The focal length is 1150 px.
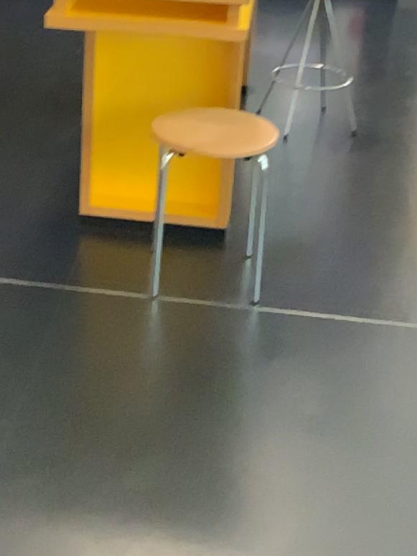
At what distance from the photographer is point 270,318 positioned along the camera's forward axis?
3151 millimetres

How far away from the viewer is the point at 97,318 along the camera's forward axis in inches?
121

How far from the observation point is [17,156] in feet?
13.1

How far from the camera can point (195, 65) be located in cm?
334

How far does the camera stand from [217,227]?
11.8ft

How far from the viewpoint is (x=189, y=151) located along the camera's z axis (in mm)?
3275

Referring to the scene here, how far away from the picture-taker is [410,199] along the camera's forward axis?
3.90 meters

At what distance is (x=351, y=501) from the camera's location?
249 cm

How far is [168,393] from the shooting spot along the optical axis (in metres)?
2.79
